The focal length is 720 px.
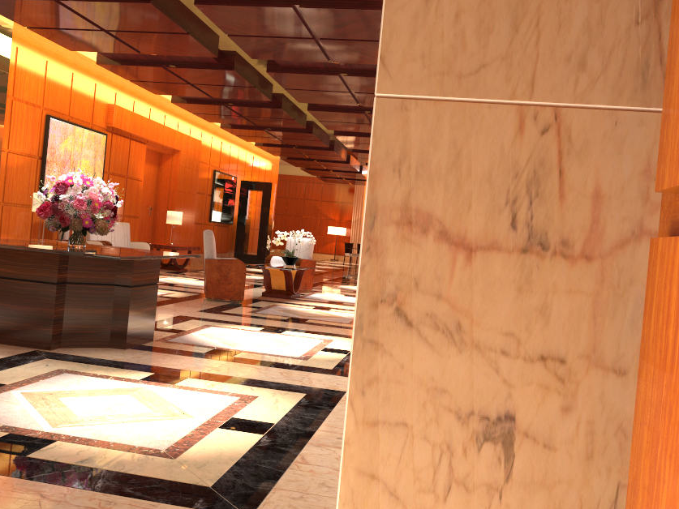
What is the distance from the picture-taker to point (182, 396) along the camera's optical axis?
4.22 metres

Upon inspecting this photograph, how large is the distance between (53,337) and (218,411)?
1.92 meters

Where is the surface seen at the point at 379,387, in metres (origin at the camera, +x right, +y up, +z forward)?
(0.05, -0.16, 0.89)

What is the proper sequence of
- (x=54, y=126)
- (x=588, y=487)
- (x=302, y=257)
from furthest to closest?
(x=302, y=257), (x=54, y=126), (x=588, y=487)

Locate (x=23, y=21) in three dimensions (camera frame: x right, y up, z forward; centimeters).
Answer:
(-383, 282, 852)

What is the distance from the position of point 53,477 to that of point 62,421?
2.56 feet

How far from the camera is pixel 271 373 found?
5.18 meters

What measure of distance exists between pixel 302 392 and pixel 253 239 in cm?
1979

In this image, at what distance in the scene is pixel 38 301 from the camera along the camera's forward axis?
522 cm

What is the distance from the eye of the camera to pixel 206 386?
15.0ft

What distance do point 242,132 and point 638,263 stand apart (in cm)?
1636

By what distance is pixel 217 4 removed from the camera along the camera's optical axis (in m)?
7.27

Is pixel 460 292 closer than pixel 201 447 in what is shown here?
Yes

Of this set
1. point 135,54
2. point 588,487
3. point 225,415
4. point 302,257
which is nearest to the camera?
point 588,487

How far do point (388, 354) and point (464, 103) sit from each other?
1.05 ft

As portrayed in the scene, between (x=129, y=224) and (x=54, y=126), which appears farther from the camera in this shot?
(x=129, y=224)

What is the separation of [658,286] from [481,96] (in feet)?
0.97

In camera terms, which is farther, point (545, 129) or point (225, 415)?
point (225, 415)

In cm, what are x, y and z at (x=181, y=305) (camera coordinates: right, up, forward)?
(-198, -63, 894)

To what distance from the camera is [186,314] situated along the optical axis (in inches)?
316

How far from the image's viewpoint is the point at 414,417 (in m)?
0.88

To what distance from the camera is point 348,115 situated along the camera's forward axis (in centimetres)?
1316

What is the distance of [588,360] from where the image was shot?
0.85 meters
